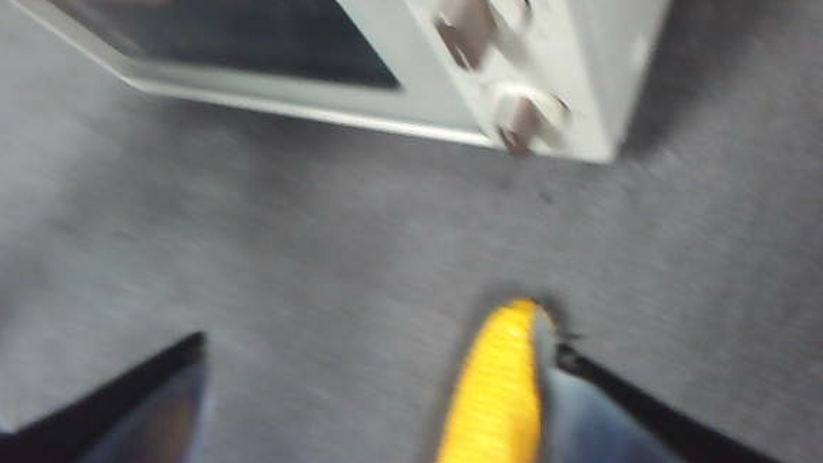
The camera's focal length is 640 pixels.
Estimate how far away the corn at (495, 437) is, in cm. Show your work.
True span ≈ 4.6 cm
Edge pixels: (444, 423), (541, 450)
Apparent span = √((541 - 444)² + (450 - 423)²) = 101 px
Distance = focal length × true span / apparent span = 640 × 4.6 / 101 = 29.1 cm
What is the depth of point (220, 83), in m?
0.422
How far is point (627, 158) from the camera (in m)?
0.338
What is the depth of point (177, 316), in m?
0.426
